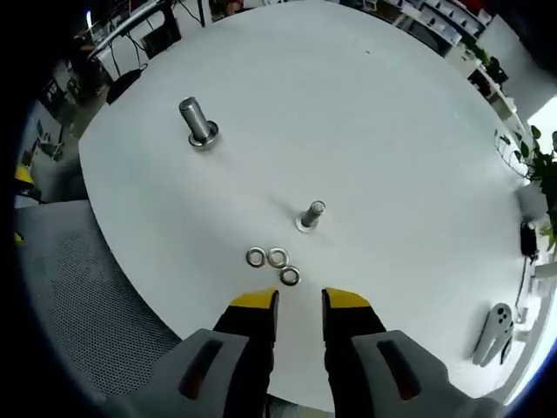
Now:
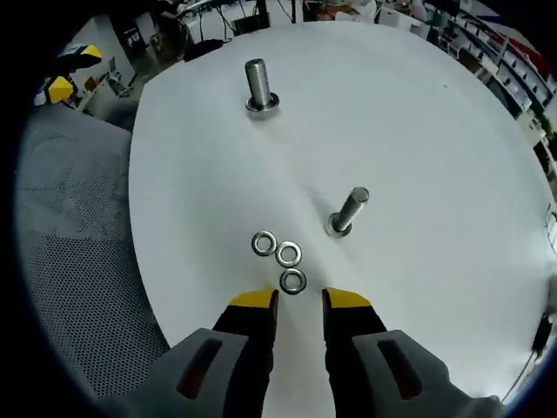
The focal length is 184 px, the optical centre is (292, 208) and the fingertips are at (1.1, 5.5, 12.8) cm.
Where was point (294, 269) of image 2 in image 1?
[288, 267]
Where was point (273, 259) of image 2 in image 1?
[268, 265]
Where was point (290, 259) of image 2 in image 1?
[280, 260]
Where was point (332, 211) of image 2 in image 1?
[299, 210]
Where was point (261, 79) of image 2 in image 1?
[197, 116]
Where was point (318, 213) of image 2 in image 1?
[287, 217]
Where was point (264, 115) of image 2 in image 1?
[209, 146]
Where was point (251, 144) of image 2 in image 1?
[206, 177]
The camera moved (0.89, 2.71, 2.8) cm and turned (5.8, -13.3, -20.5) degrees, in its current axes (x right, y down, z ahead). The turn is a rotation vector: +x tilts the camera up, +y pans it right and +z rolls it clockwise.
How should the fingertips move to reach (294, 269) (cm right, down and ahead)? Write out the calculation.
Match in image 1: (288, 267)
Lens distortion: small
With the camera's turn undone = (288, 267) rotated by (-5.8, 13.3, 20.5) degrees = (306, 291)
Shift in y = 291 − 269 = 22 px
Pixels from centre = 291 − 208 = 83 px
Depth = (focal length × move down − pixels from centre × move ahead) / shift = (184 × 2.71 − 83 × 2.8) / 22 = (498.64 − 232.4) / 22 = 266.24 / 22 = 12.1 cm
Right of the camera ≈ 0.2 cm
Down from the camera ≈ 4.2 cm
From the fingertips = (right, down, depth) − fingertips = (0.2, 4.2, 12.1) − (1.1, 5.5, 12.8) = (-0.9, -1.3, -0.7) cm
If I closed now, would that point be between the fingertips? maybe
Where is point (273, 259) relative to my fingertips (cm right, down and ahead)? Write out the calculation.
Match in image 1: (268, 265)
Lens distortion: small
With the camera's turn undone = (268, 265) rotated by (-5.8, 13.3, 20.5) degrees = (288, 280)
Shift in y = 280 − 259 = 21 px
Pixels from centre = 280 − 208 = 72 px
Depth = (focal length × move down − pixels from centre × move ahead) / shift = (184 × 2.71 − 72 × 2.8) / 21 = (498.64 − 201.6) / 21 = 297.04 / 21 = 14.1 cm
Right of the camera = (x − centre x) × depth / focal length = (273 − 292) × 14.1 / 184 = -1.5 cm
Down from the camera = (y − centre y) × depth / focal length = (259 − 208) × 14.1 / 184 = 3.9 cm
From the fingertips = (right, down, depth) − fingertips = (-1.5, 3.9, 14.1) − (1.1, 5.5, 12.8) = (-2.6, -1.6, 1.3) cm
If I closed now, would that point be between the fingertips? maybe
